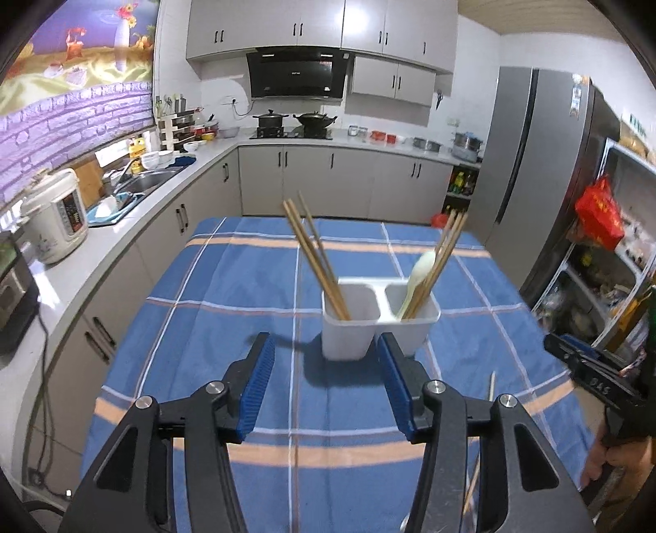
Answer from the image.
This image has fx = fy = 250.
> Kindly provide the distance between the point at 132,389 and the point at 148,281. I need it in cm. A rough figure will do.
69 centimetres.
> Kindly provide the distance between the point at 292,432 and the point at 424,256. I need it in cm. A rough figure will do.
29 centimetres.
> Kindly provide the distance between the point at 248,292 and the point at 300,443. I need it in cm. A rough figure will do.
28 centimetres.
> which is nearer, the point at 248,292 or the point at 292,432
The point at 292,432.
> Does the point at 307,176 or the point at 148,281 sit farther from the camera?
The point at 307,176.
